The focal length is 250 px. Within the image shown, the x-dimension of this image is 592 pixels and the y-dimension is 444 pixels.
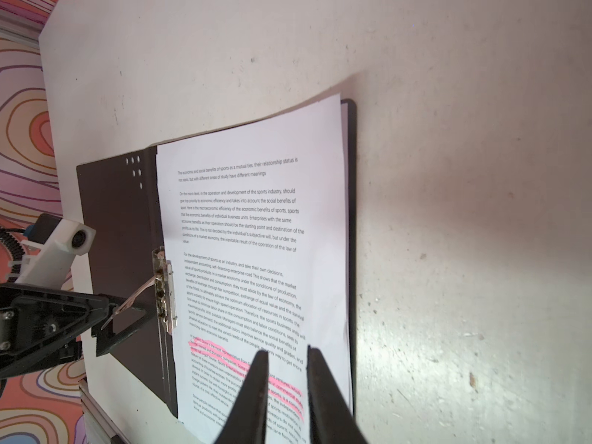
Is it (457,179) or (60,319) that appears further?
(60,319)

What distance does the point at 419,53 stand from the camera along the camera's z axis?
0.13m

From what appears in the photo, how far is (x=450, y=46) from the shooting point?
12.0cm

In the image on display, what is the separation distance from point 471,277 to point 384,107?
0.09 meters

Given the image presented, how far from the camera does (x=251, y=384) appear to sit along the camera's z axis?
0.243ft

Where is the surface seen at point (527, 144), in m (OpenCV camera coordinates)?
(0.099, -0.031, 0.110)

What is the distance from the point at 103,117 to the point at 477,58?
1.386ft

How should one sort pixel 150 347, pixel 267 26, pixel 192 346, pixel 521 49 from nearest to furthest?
pixel 521 49
pixel 267 26
pixel 192 346
pixel 150 347

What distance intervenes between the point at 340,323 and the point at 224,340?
0.430 feet

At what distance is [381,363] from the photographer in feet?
0.51

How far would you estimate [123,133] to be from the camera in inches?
12.21

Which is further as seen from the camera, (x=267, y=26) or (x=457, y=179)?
(x=267, y=26)

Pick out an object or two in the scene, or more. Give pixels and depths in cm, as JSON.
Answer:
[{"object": "metal clip", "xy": [165, 296], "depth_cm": 28.2}, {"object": "files", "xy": [250, 230], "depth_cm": 20.3}]

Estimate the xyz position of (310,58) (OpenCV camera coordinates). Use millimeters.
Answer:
(9, -98, 159)

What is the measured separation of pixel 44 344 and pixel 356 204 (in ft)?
0.90

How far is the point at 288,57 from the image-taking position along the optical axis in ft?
0.55

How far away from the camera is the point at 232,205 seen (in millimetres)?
212

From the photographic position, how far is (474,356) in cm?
12.9
